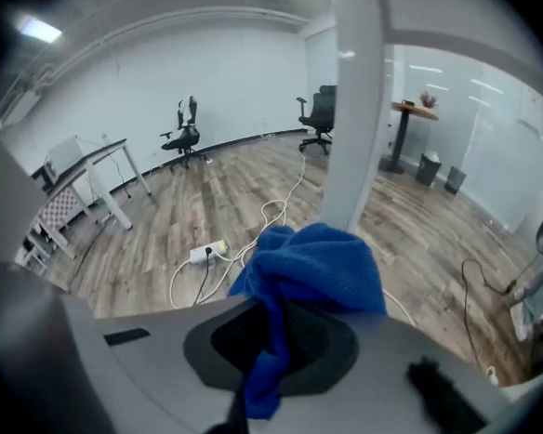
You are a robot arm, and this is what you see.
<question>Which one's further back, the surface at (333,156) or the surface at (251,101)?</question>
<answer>surface at (251,101)</answer>
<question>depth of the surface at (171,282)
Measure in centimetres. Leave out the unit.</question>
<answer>59</answer>
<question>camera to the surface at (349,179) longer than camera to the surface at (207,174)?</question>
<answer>No.</answer>
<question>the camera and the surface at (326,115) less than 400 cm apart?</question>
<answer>Yes.</answer>
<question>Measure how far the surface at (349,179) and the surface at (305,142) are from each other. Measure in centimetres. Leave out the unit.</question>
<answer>228</answer>
